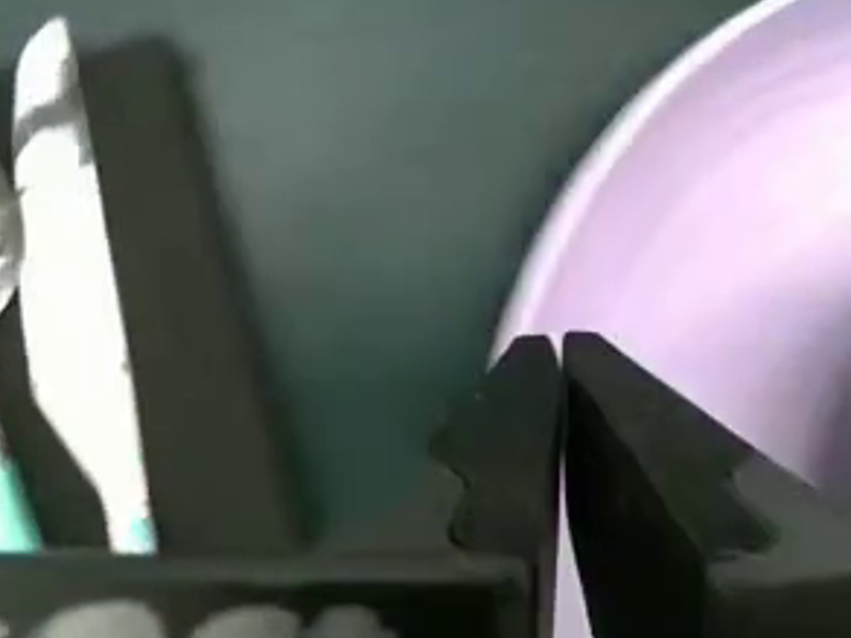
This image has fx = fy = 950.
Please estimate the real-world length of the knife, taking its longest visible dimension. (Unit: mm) approximately 104 millimetres
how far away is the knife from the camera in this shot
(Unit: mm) approximately 214 millimetres
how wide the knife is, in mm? approximately 21 millimetres
